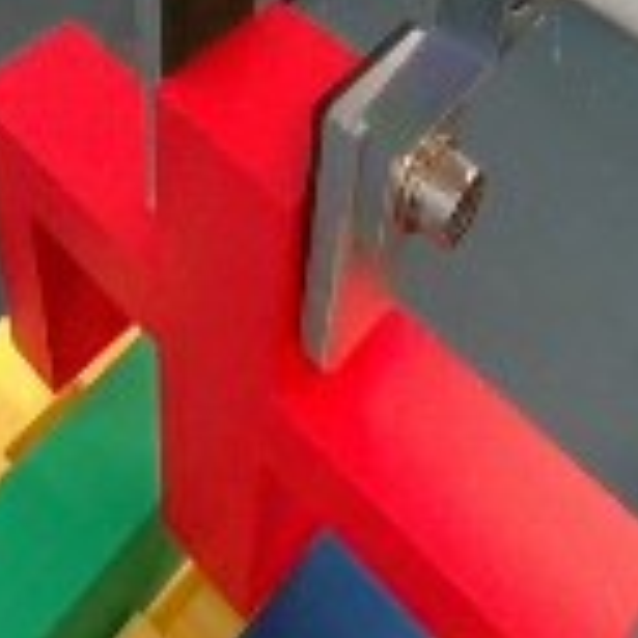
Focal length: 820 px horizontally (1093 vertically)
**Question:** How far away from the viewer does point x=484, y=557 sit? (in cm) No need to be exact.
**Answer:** 13

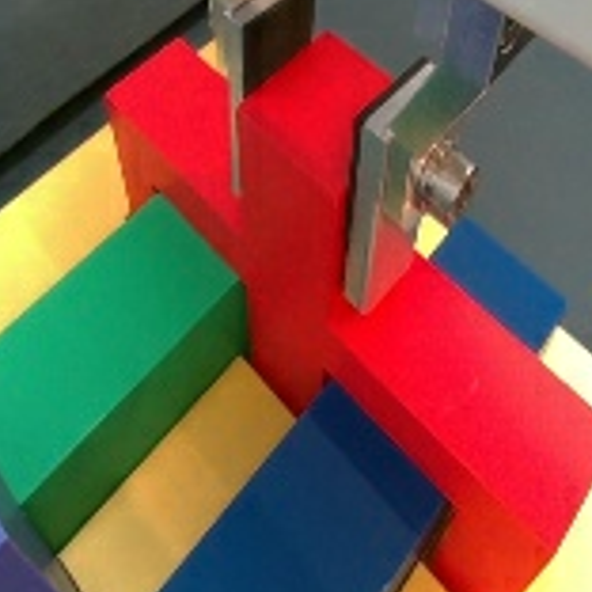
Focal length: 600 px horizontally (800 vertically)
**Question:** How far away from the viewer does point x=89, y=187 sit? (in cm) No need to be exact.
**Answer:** 22

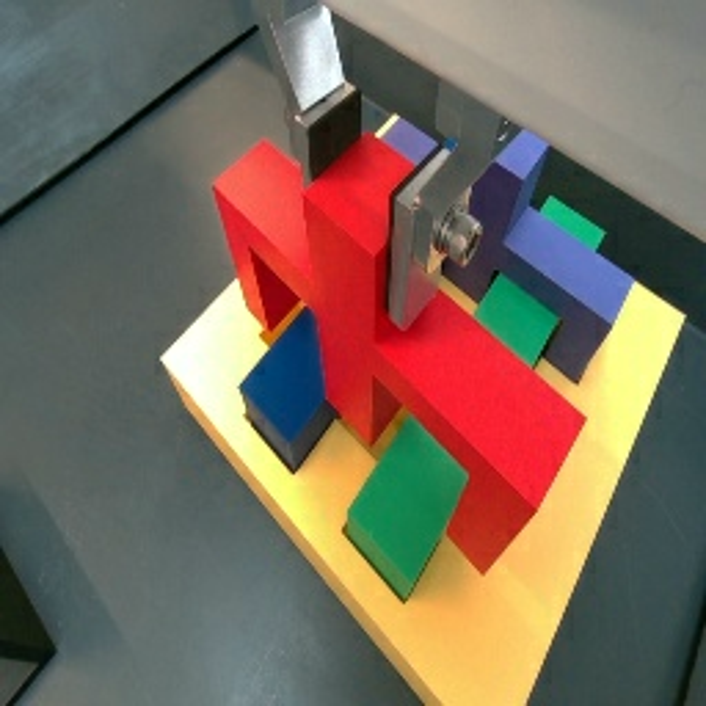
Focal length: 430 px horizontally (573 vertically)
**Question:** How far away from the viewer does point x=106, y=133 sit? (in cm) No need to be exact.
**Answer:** 40

